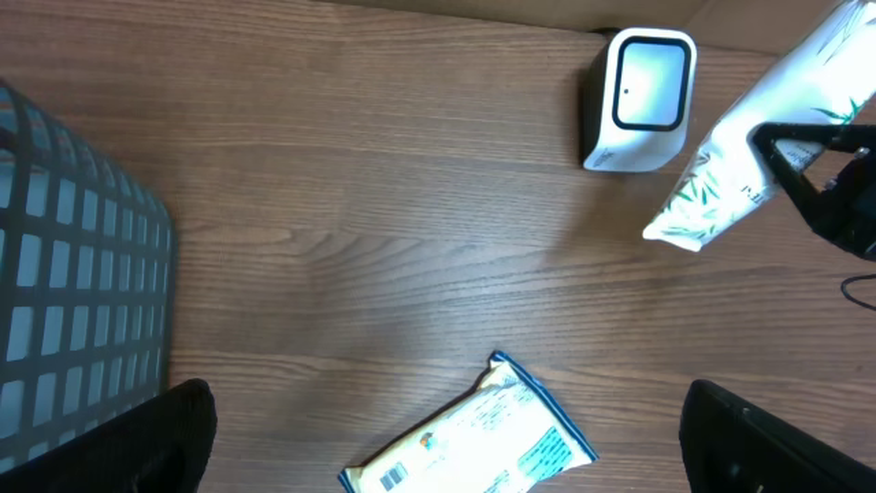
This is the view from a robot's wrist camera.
Q: How far does the grey plastic basket @ x=86, y=225 sit to either side of the jaws in inches?
A: 8.5 to the left
Q: is the white barcode scanner @ x=639, y=76 left of the jaws
Answer yes or no.
A: No.
Q: wrist camera: gripper needs up or down to point at the white barcode scanner @ x=639, y=76?
A: up
Q: Along the gripper's pointing direction, would the white barcode scanner @ x=639, y=76 lie beyond a 33 in advance? Answer yes or no.
A: No.
